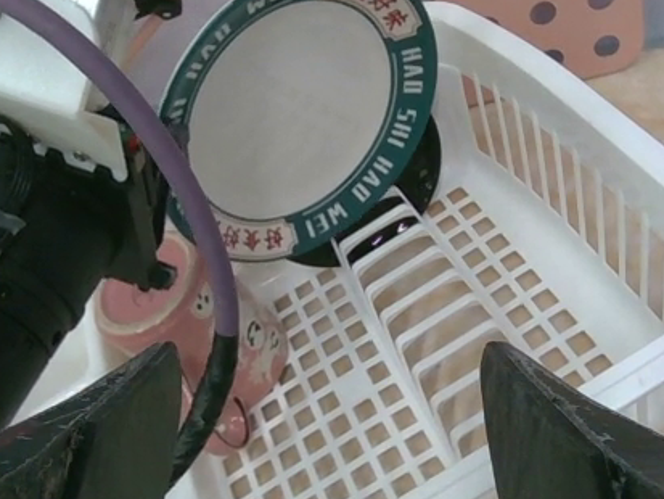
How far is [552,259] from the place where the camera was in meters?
0.469

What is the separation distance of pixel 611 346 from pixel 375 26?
9.60 inches

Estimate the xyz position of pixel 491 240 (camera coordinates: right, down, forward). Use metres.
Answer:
(0.116, -0.006, 0.505)

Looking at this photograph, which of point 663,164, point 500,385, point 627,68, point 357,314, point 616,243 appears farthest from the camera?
point 627,68

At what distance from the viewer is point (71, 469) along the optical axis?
0.088 meters

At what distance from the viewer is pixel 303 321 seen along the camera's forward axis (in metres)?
0.524

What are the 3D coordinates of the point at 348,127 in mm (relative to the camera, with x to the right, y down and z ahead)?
(11, -82, 472)

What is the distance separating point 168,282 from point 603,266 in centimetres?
27.0

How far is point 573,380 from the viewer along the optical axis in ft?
1.379

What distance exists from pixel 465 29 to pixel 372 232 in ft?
0.491

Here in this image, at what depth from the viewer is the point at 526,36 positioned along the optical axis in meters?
0.546

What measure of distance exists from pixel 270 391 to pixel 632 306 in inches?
9.84

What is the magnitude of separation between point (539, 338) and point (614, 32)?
0.259 m

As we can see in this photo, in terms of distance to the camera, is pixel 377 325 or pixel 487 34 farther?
pixel 377 325

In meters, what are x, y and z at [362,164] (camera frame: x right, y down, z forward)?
(0.022, -0.059, 0.491)

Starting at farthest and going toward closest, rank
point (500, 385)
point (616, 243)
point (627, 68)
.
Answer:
point (627, 68)
point (616, 243)
point (500, 385)

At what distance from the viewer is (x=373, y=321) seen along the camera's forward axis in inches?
19.28

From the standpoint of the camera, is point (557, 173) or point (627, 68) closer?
point (557, 173)

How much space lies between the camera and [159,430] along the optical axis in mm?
129

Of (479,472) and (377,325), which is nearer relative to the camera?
(479,472)

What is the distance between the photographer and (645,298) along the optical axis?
0.400 metres

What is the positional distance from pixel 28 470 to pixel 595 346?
0.398 metres

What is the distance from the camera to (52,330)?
0.842ft
